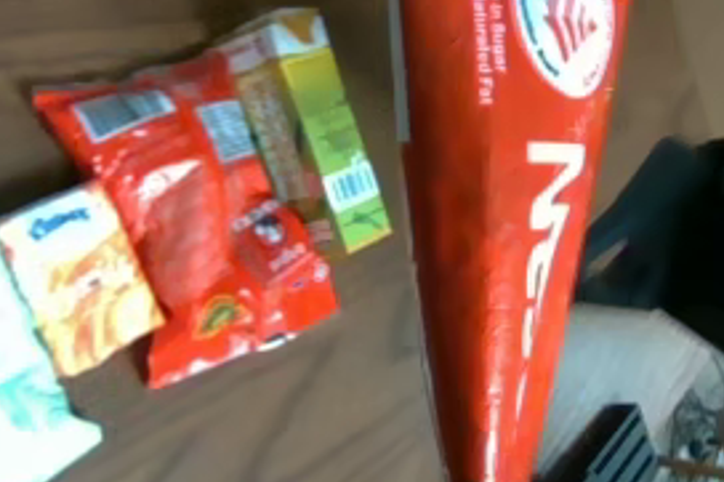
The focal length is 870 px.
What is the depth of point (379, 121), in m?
0.585
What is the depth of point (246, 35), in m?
0.467
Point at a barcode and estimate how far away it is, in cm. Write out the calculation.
Position in the image: (118, 110)
Edge pixels: (83, 125), (162, 93)
Size in the image = sqrt((162 - 83)^2 + (125 - 93)^2) = 85 px
True size: about 4.0 cm
Depth = focal length * true size / size in the image = 870 * 4.0 / 85 = 40.9 cm
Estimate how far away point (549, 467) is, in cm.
67.8
